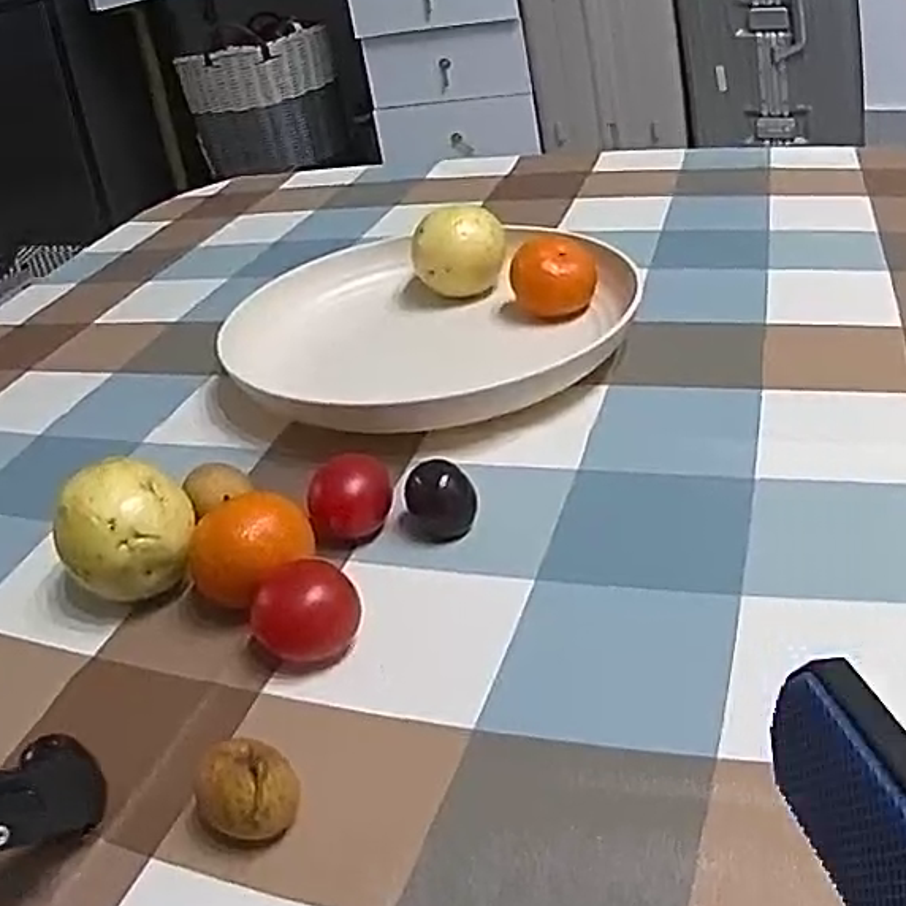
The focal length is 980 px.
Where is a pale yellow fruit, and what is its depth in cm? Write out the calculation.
Pixel: (122, 528)
Edge pixels: (107, 596), (136, 460)
Size in the image = √((136 − 107)² + (596 − 460)²) = 139 px
True size ≈ 4.7 cm
Depth = focal length × true size / size in the image = 980 × 4.7 / 139 = 33.1 cm
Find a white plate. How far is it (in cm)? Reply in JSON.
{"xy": [342, 341], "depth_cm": 48.7}
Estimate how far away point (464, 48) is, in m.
1.98
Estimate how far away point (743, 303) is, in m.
0.46
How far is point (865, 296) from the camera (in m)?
0.43
